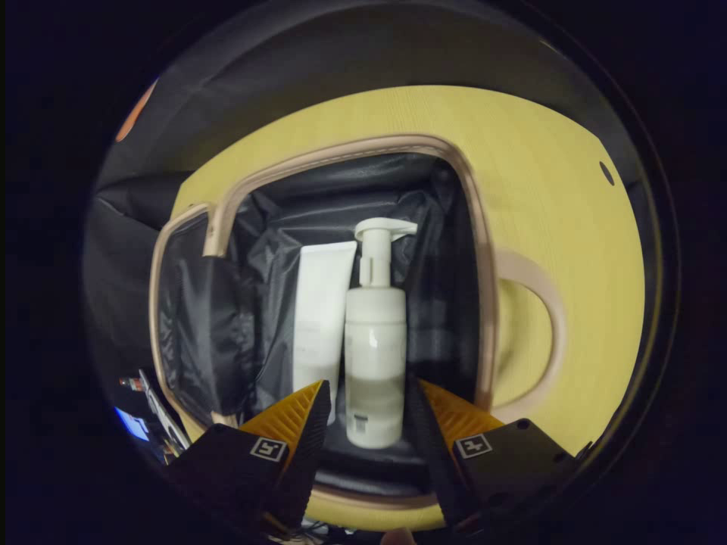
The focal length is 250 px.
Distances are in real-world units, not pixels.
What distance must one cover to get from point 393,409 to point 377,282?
3.59 inches

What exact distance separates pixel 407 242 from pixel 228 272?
16.8 cm

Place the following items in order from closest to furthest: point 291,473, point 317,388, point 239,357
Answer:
point 291,473 < point 317,388 < point 239,357

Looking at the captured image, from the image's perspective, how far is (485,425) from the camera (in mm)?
74

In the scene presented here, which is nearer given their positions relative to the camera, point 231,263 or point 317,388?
point 317,388

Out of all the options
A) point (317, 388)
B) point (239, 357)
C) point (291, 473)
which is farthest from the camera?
point (239, 357)

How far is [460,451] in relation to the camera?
5.4 centimetres

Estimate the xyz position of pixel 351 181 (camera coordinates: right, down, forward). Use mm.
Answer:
(-11, -90, 203)

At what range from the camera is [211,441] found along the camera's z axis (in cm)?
5.4

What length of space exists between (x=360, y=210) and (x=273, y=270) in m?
0.110

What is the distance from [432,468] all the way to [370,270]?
129 mm

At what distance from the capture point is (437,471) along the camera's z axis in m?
0.055

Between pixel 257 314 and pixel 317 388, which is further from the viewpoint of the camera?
pixel 257 314

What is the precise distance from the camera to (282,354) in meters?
0.217

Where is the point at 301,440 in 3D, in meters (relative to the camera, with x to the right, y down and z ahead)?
(-0.024, 0.071, 0.071)

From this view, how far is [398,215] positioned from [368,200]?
0.034 metres

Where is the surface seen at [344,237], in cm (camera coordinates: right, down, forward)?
(-1.7, -3.6, 21.8)

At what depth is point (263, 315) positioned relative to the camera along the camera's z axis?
0.758 feet

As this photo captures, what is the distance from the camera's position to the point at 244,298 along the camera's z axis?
0.224 meters

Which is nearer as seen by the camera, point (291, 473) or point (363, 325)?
point (291, 473)

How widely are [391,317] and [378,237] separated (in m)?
0.061

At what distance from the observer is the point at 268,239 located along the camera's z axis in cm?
25.1

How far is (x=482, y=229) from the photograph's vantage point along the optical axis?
0.127 metres
